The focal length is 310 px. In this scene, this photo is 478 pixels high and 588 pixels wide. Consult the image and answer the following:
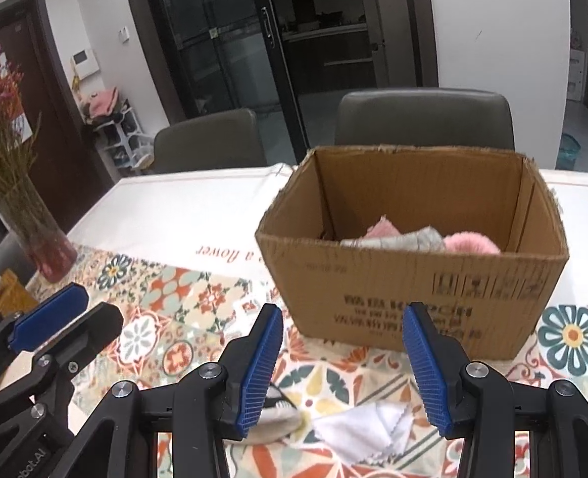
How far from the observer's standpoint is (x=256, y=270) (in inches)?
17.64

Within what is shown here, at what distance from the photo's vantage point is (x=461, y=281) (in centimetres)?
18.8

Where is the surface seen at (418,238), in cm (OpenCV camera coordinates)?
(9.6, 0.0, 22.7)

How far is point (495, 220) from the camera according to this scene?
29.6 cm

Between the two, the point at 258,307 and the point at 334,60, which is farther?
the point at 334,60

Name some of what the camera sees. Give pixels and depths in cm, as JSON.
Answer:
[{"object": "white cloth", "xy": [368, 429], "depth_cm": 22.5}, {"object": "grey-white cloth", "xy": [408, 240], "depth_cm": 22.6}]

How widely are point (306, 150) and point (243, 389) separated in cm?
174.0

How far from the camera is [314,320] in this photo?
29.8 centimetres

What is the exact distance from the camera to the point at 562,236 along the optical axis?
0.506 ft

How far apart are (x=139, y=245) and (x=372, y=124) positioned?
545mm

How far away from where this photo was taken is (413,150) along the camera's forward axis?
28.9 centimetres

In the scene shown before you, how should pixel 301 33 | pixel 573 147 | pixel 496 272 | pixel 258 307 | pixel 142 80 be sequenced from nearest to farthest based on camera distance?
pixel 496 272 < pixel 258 307 < pixel 573 147 < pixel 142 80 < pixel 301 33

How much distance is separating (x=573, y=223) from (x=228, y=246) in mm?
550

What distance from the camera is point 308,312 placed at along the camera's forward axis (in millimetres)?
291

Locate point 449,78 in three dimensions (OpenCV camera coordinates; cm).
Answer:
(62.9, -67.6, 105.6)

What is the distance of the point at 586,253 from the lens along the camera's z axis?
28.1cm

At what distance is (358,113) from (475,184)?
1.279ft

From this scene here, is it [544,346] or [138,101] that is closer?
[544,346]
